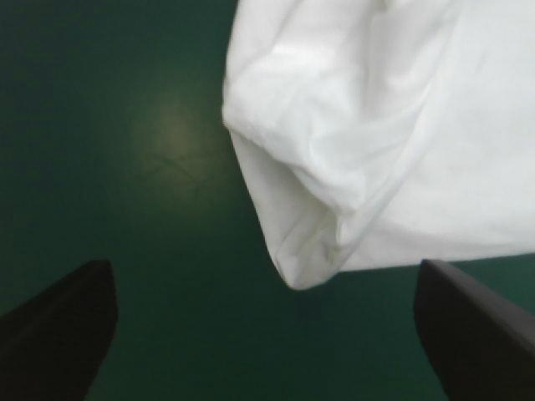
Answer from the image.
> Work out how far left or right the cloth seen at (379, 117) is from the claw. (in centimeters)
4.7 cm right, approximately.
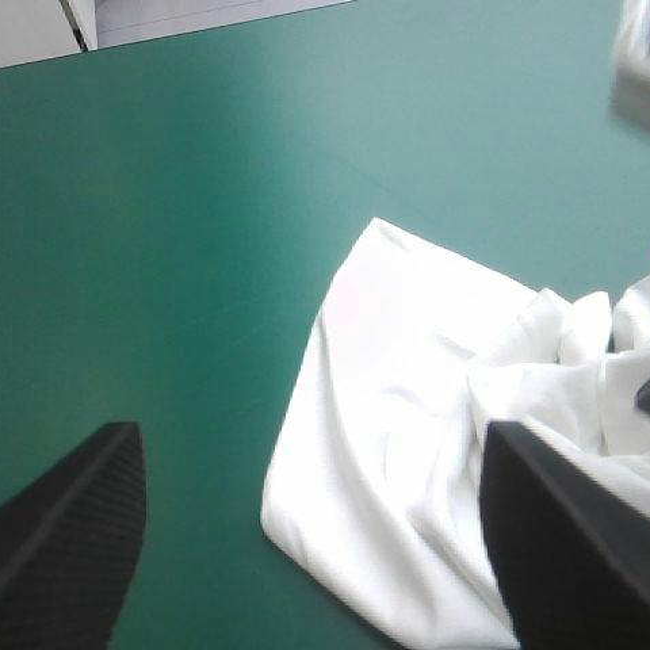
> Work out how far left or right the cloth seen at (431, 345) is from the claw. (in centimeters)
6.7 cm right, approximately.
